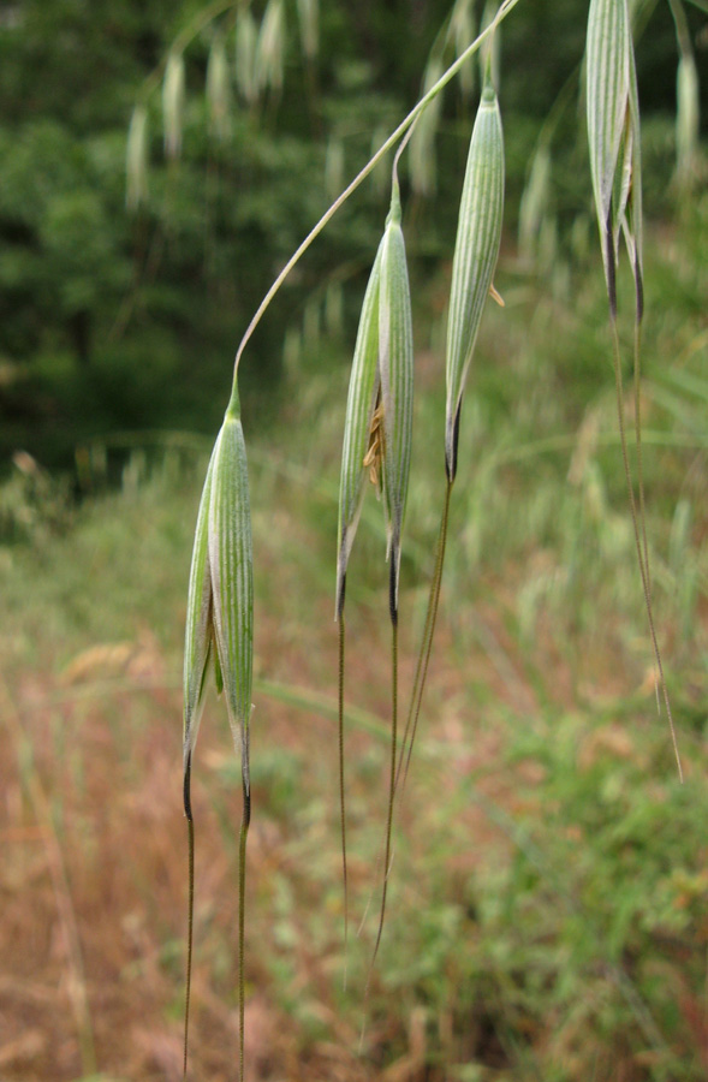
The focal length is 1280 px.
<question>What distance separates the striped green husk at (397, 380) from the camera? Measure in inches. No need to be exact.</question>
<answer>3 inches</answer>
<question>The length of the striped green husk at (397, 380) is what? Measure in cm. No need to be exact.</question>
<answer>3 centimetres</answer>
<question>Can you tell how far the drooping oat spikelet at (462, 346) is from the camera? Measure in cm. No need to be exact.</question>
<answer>8 centimetres</answer>
